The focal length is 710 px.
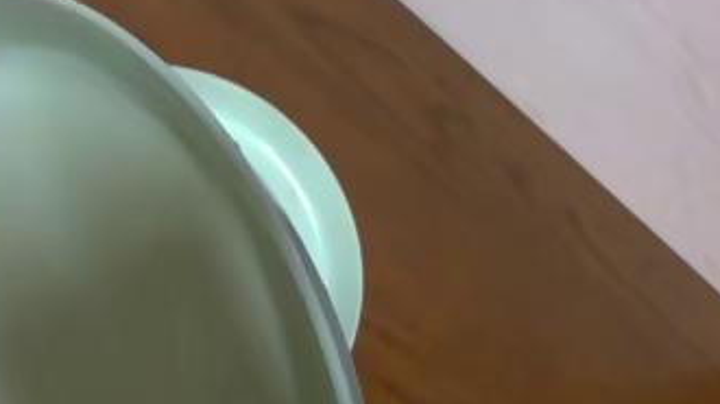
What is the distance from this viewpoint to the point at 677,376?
651 mm

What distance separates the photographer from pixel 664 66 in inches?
23.81

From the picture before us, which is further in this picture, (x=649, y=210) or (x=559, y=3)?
(x=649, y=210)

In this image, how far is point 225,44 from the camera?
45.5cm

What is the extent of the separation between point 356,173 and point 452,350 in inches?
5.31

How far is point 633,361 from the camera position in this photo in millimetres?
610

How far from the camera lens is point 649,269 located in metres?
0.70

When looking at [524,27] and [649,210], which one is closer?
[524,27]

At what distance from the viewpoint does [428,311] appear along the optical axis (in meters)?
0.47

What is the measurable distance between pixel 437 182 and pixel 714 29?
0.25 meters

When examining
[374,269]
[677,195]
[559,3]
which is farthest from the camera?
[677,195]

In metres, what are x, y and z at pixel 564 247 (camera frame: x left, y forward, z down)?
(-0.177, 0.615, 0.040)

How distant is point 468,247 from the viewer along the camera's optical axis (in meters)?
0.53

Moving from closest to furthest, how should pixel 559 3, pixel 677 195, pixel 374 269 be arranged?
pixel 374 269, pixel 559 3, pixel 677 195

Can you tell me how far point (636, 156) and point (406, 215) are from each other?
298 millimetres

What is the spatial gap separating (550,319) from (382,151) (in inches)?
7.56

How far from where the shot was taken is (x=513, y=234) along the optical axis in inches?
22.56

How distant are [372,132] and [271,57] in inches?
3.48

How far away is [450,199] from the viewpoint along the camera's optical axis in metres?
0.54

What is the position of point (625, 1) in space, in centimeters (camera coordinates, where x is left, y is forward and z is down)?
(-20.8, 57.0, -15.7)

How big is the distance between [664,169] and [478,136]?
0.685 ft

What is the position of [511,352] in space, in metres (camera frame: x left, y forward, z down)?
(-0.110, 0.509, 0.110)
